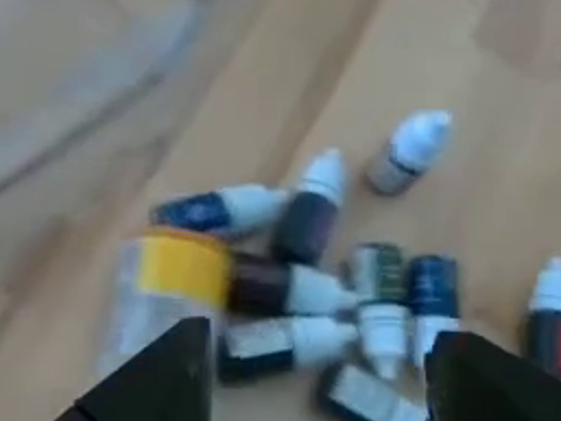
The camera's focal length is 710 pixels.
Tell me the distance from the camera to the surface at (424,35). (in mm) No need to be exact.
The camera is 318 millimeters from the surface at (424,35).

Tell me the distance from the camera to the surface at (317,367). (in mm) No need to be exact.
I'd estimate 247 millimeters.

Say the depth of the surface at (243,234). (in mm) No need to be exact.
250 millimeters or so.

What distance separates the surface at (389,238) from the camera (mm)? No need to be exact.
It's about 275 millimeters away.

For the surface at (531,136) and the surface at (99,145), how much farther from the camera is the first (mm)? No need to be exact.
by 52 millimeters

